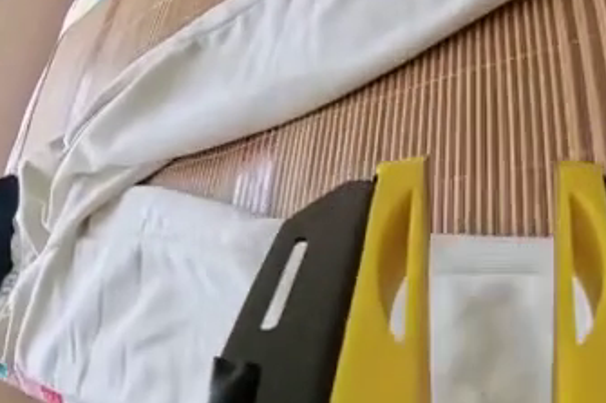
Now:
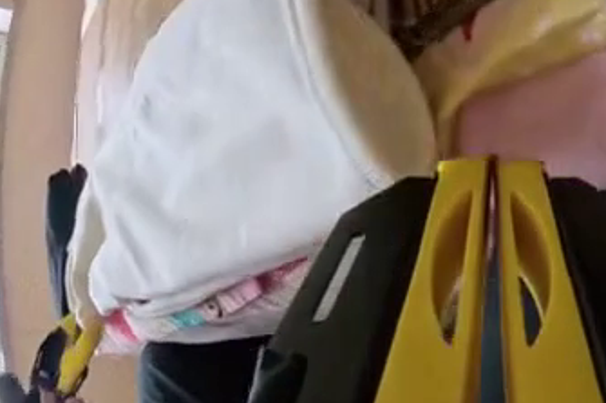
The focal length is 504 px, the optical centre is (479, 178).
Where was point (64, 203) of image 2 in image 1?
[1, 214]
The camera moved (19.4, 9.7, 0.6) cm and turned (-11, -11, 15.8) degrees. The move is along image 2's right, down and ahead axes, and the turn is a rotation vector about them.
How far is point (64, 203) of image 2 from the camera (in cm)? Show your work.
In image 1: (1, 214)
Lens distortion: too large to triangulate
Estimated depth ≈ 91.6 cm
